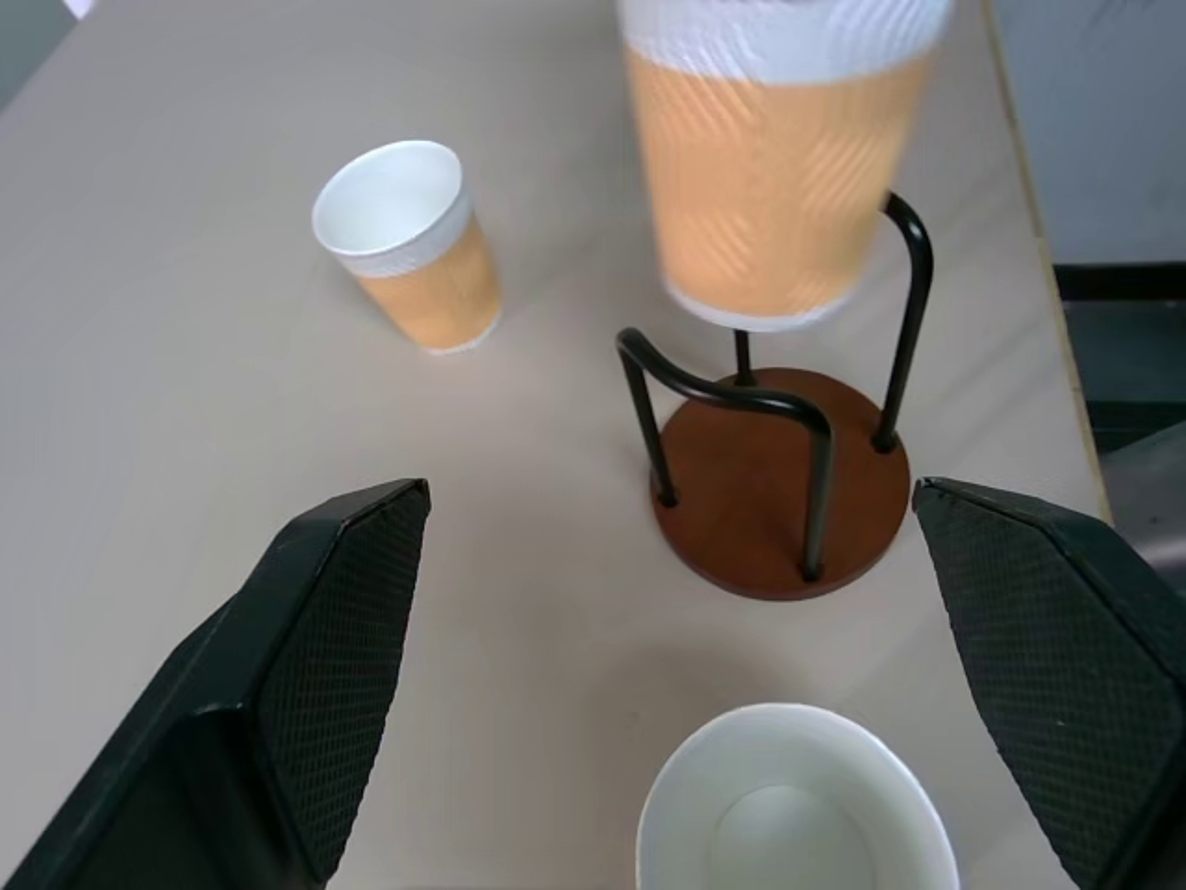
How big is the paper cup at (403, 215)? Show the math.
True size ≈ 10.1 cm
Edge pixels: (353, 161), (498, 317)
Apparent size = √((498 - 353)² + (317 - 161)²) = 213 px
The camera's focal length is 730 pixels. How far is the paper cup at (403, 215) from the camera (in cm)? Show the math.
Distance from the camera = focal length · true size / apparent size = 730 · 10.1 / 213 = 34.6 cm
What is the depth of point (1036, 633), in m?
0.076
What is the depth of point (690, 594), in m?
0.297
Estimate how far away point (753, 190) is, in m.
0.163
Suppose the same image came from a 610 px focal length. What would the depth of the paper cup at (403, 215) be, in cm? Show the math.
Distance from the camera = focal length · true size / apparent size = 610 · 10.1 / 213 = 28.9 cm
